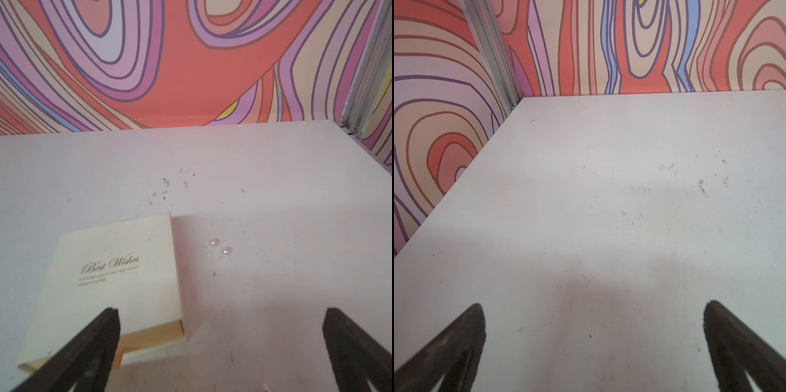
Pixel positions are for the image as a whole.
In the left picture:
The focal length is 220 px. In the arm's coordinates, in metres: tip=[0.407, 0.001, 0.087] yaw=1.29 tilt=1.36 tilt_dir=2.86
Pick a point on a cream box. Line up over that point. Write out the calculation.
Cream box: pixel (117, 281)
Going straight down, the gripper lands at: (220, 375)
Gap right in the image ~ -0.071 m
Gap up in the image ~ 0.040 m
Image right, in the arm's axes = (cos(yaw), sin(yaw)) = (cos(1.29), sin(1.29)) = (0.277, 0.961)
Image up, in the arm's axes = (-sin(yaw), cos(yaw)) = (-0.961, 0.277)
Move = gap right * image right + gap up * image up = -0.071 * (0.277, 0.961) + 0.040 * (-0.961, 0.277) = (-0.058, -0.057) m
Target = tip + move = (0.407, 0.001) + (-0.058, -0.057) = (0.349, -0.056) m
Distance to move = sqrt((-0.058)**2 + (-0.057)**2) = 0.081 m
Already lined up (within 0.02 m)? 0.081 >= 0.02, so no
